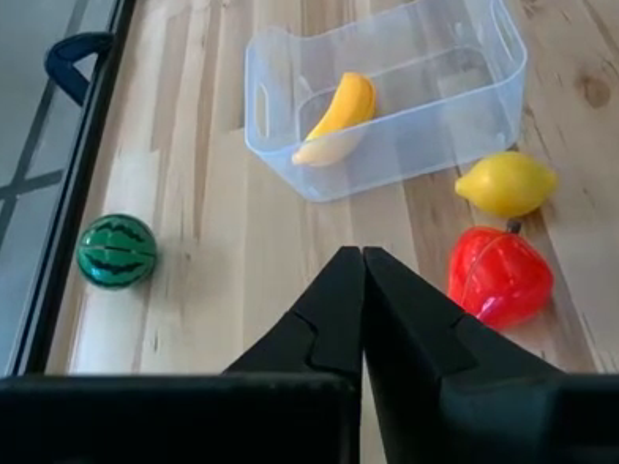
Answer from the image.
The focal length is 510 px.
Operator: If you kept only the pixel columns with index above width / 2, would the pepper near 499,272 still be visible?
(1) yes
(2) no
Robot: 1
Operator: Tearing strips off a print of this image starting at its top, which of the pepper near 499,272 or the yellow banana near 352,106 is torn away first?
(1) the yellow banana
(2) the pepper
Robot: 1
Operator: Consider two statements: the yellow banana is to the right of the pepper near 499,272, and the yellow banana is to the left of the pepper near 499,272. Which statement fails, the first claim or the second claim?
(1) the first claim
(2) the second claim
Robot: 1
